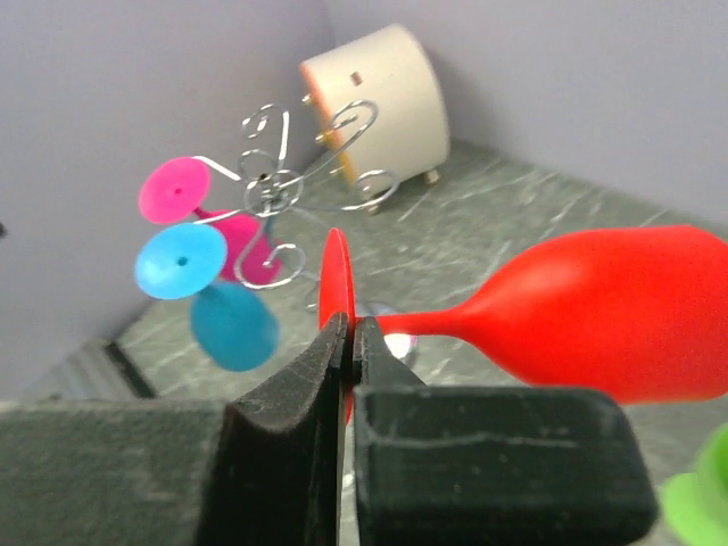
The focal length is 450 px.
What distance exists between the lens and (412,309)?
676 millimetres

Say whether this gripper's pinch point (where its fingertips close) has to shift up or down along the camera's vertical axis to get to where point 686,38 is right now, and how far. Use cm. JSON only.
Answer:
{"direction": "up", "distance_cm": 26.9}

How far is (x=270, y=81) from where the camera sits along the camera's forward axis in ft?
2.759

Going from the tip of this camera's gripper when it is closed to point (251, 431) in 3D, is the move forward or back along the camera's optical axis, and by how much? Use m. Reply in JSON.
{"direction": "back", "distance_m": 0.110}

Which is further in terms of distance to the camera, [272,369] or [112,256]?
[112,256]

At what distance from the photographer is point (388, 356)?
0.345 feet

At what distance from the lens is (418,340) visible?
0.644 m

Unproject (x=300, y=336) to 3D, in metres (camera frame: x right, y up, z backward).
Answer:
(-0.112, -0.103, -0.700)

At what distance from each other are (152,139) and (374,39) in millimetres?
395

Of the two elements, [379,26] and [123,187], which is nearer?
[123,187]

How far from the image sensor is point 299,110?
36.11 inches

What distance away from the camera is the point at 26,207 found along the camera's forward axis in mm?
647

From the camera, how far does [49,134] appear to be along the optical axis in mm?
629

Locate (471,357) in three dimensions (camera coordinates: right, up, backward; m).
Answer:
(0.134, -0.119, -0.607)

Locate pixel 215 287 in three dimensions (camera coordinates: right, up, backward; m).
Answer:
(-0.147, -0.016, -0.419)

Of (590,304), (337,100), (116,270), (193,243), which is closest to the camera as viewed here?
(590,304)

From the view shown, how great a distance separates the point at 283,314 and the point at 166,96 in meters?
0.402

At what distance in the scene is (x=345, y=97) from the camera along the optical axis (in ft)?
2.104

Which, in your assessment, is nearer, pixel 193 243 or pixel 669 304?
pixel 669 304

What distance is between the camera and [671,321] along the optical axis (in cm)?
16.8

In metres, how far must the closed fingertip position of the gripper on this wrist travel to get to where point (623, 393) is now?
0.112

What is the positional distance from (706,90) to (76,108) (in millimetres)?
823

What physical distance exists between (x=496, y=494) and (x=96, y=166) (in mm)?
812

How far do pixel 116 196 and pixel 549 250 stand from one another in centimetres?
74.6

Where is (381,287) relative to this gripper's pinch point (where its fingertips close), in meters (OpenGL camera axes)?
(0.017, -0.011, -0.567)

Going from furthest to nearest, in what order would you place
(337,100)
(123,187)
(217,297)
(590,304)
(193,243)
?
(123,187) > (337,100) > (217,297) > (193,243) > (590,304)

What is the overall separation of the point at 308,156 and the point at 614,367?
0.896m
